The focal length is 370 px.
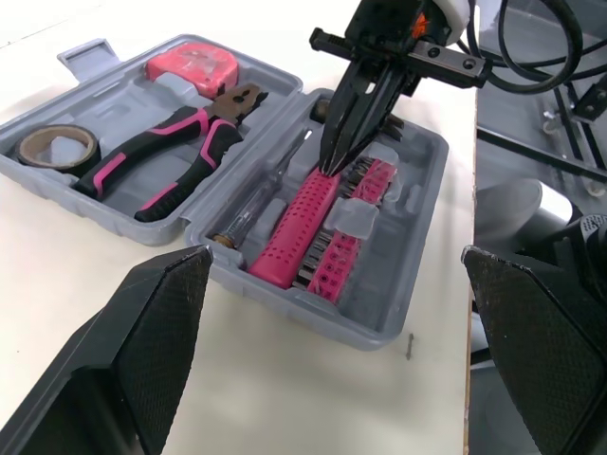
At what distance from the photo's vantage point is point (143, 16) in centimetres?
37.6

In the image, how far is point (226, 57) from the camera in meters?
0.306

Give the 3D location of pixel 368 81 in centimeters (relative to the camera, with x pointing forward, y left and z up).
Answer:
(22.6, -3.9, 8.9)

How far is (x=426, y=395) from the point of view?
0.181m

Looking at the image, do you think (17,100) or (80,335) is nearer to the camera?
(80,335)

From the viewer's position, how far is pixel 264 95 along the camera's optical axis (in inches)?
11.00

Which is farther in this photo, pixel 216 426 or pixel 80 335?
pixel 216 426

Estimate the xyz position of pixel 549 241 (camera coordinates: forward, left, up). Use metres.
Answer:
(0.349, -0.232, -0.014)

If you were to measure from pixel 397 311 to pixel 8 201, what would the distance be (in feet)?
0.712

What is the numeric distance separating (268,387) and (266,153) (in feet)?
0.474

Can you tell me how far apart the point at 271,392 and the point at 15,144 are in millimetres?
202

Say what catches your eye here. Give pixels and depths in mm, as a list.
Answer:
- tape roll [55,147]: 221 mm
- tool case [415,249]: 220 mm

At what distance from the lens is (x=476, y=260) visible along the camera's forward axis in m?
0.099

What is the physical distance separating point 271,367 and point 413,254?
10.3cm

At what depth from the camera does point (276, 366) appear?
173mm

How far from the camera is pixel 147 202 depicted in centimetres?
20.5

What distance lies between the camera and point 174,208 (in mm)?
207

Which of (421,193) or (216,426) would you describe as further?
(421,193)
